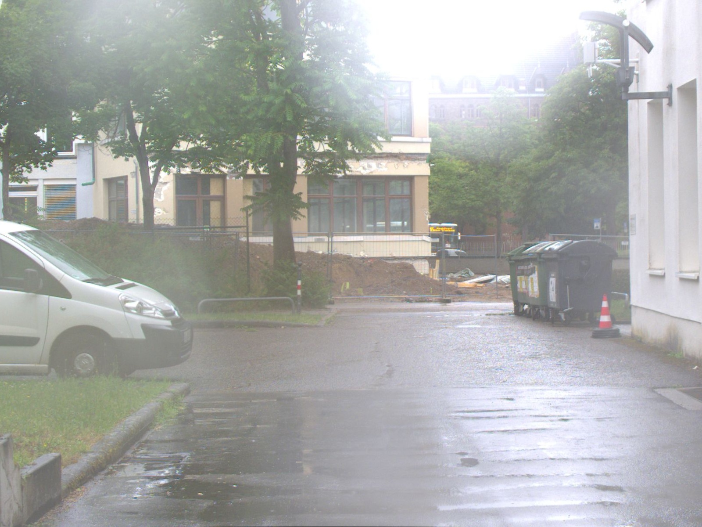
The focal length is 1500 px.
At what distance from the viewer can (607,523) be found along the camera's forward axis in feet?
27.8

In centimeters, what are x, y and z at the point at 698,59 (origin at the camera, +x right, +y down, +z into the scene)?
(410, -239, 1778)

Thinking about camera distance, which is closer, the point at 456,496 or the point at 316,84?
the point at 456,496

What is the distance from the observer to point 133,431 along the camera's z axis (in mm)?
11793

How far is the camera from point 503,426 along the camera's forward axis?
1258cm

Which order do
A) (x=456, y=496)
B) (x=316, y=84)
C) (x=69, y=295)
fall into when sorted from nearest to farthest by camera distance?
(x=456, y=496), (x=69, y=295), (x=316, y=84)

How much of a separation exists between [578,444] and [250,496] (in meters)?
3.02

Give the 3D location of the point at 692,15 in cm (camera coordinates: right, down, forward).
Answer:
(412, -297, 1824)

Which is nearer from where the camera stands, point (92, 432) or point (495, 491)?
point (495, 491)

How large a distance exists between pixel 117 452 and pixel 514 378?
6376 millimetres

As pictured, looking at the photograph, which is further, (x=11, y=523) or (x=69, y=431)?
(x=69, y=431)

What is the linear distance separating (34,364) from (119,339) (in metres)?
0.94

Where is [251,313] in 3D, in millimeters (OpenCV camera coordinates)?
(-1875, 927, 28193)

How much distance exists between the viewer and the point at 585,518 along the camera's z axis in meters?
8.72

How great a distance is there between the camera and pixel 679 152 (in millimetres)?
19090

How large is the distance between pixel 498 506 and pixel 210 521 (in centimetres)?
178

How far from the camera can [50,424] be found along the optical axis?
38.8ft

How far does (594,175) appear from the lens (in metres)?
72.4

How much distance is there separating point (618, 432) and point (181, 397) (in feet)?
14.5

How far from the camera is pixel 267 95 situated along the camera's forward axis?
121ft

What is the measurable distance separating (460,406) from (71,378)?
4005mm

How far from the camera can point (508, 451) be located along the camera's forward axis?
11.4 metres

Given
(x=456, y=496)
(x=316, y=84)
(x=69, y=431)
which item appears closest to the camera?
(x=456, y=496)
